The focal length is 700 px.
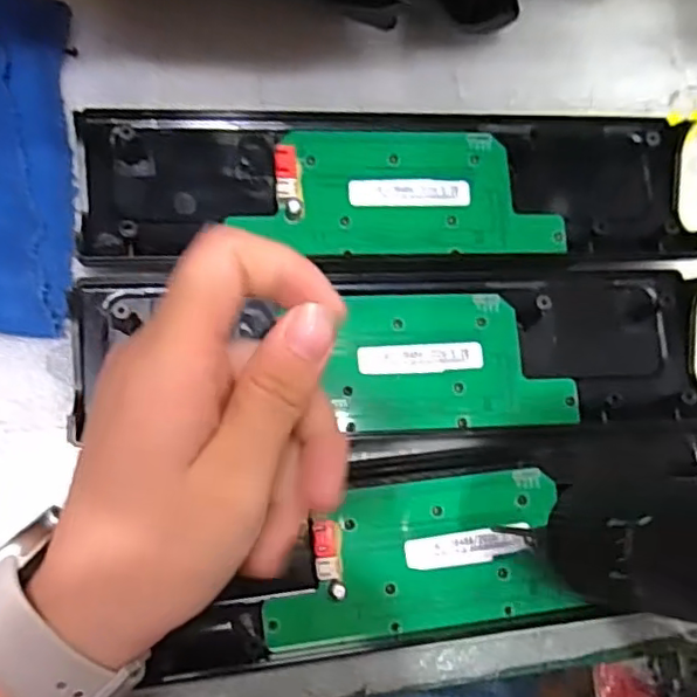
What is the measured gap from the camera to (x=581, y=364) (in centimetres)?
29.8

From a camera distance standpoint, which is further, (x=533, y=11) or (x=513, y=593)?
(x=533, y=11)

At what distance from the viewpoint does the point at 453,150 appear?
11.93 inches

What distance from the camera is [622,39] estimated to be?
1.130 ft

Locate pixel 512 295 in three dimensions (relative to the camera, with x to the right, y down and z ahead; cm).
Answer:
(6.5, -1.9, 29.8)

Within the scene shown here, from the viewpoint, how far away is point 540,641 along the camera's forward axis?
0.271 metres

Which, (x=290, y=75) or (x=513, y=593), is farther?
(x=290, y=75)

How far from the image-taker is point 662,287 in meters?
0.311

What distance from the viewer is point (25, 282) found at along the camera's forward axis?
0.841ft

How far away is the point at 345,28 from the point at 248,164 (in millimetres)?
81

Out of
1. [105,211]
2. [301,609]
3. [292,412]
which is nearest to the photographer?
[292,412]

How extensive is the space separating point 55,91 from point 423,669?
26.8cm

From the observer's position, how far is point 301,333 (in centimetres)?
19.5

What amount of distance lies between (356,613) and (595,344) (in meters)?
0.149

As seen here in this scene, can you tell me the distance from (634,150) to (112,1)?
0.229 meters

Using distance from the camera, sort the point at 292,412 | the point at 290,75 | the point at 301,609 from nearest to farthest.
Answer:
the point at 292,412 < the point at 301,609 < the point at 290,75

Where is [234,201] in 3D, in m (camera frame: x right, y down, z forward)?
(-0.048, -0.057, 0.287)

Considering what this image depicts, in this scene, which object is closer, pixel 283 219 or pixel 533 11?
pixel 283 219

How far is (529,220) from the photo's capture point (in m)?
0.302

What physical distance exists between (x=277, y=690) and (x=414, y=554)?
73mm

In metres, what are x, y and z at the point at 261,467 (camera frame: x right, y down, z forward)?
(-0.024, 0.033, 0.181)

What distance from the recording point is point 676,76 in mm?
347

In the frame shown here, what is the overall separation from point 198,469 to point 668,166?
0.832 ft
